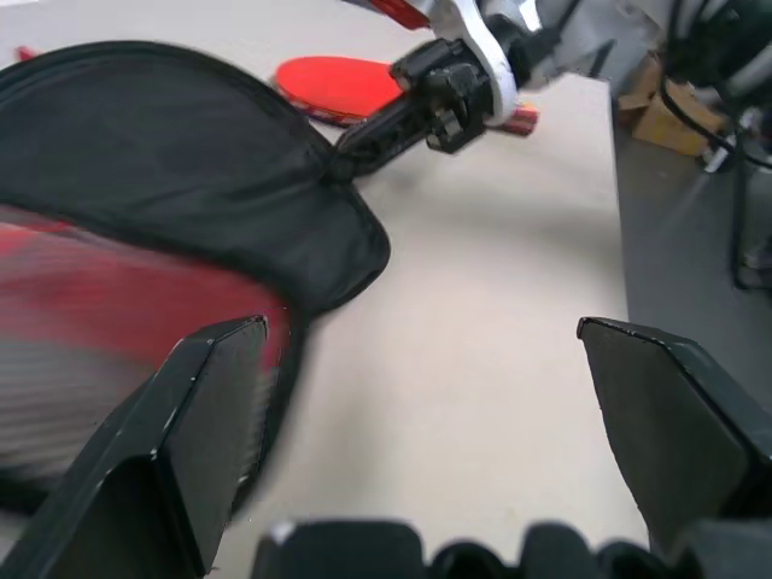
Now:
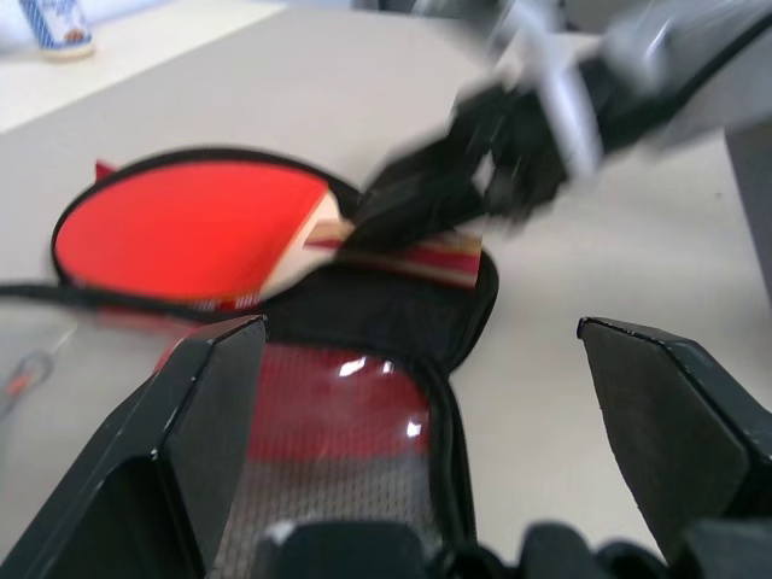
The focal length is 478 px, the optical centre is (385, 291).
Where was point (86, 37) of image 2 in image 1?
out of view
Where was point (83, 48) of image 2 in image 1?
out of view
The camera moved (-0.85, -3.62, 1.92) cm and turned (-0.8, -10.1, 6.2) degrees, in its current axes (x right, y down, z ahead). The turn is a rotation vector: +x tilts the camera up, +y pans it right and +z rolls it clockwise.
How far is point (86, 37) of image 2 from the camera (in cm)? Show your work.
Match in image 1: out of view, so can't triangulate
Estimated depth ≈ 64.2 cm
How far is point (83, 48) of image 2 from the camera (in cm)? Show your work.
Match in image 1: out of view, so can't triangulate
Estimated depth ≈ 64.2 cm
